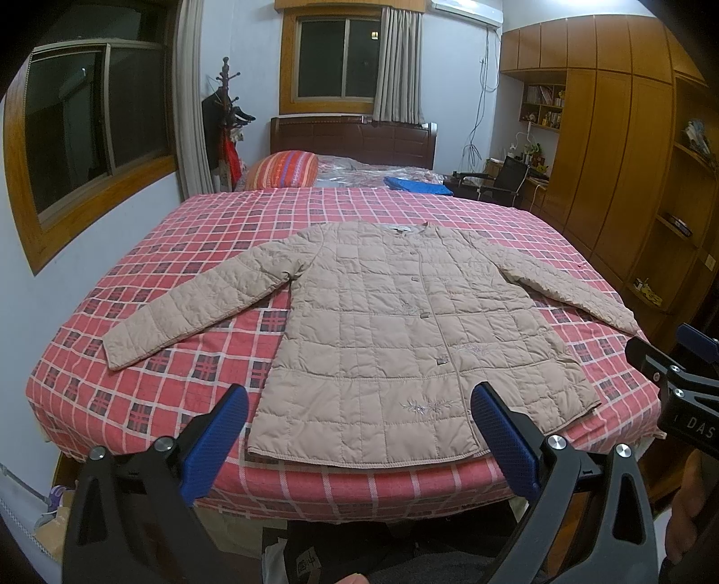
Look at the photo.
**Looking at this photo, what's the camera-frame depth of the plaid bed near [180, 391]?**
0.309 m.

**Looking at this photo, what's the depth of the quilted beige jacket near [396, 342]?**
0.384 m.

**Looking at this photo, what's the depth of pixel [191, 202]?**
0.877 m.

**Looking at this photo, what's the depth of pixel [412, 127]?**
2.438 m.

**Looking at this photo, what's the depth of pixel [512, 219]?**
0.860 m.

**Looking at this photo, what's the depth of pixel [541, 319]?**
0.424 m.

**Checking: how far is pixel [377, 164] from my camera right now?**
Pixel [377, 164] sits about 2.677 m away.

